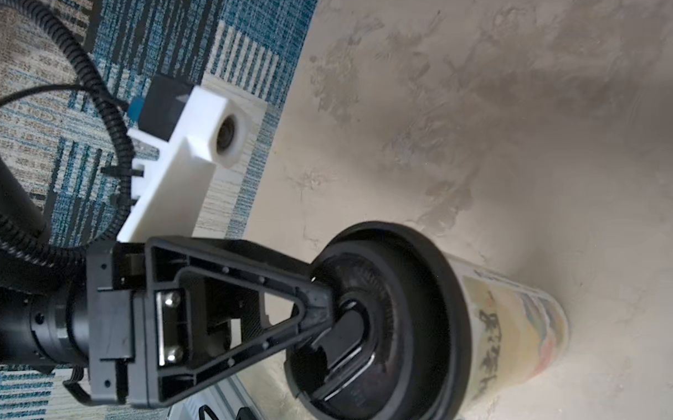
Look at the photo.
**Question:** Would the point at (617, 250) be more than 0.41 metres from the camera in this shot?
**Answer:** no

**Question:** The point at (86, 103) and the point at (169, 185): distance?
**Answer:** 0.398 metres

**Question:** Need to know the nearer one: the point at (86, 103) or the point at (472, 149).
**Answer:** the point at (472, 149)

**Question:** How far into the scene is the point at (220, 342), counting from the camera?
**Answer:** 0.175 metres

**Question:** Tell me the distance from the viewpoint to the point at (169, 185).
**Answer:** 0.188 metres

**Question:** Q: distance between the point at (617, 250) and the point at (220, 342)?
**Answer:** 0.249 metres

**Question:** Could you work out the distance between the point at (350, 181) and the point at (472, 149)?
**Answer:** 0.146 metres

